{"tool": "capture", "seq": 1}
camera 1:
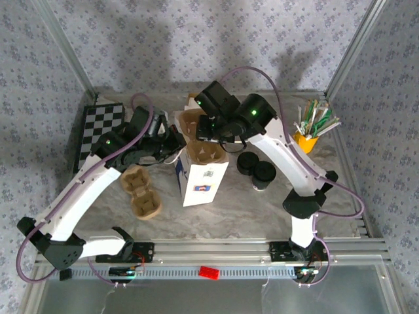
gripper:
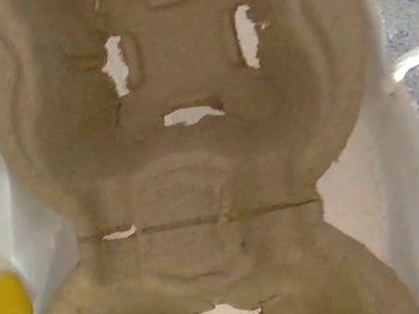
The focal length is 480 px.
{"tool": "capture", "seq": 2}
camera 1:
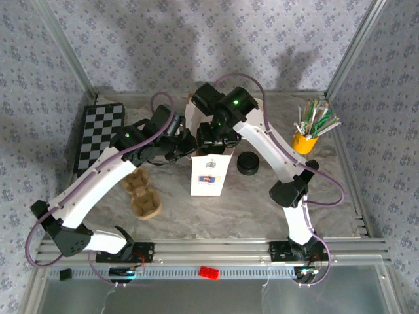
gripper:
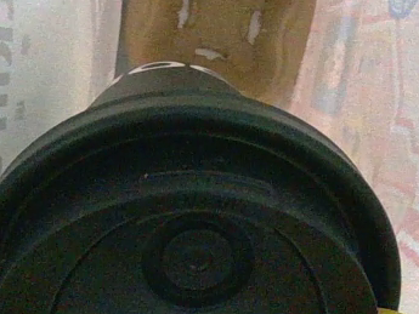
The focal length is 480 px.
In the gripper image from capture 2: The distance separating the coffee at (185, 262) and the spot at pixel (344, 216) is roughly 3.0 centimeters.
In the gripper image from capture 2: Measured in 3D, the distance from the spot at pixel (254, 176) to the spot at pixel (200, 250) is 1.5 centimeters.
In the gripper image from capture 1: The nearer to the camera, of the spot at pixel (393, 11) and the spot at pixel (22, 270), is the spot at pixel (22, 270).
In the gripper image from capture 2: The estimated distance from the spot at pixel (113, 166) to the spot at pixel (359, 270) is 4.3 centimeters.
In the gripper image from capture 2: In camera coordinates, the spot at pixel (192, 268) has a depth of 7.9 centimeters.
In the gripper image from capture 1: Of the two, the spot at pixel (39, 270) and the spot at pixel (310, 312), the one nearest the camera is the spot at pixel (310, 312).
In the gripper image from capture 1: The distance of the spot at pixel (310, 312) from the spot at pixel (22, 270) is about 8.3 centimeters.
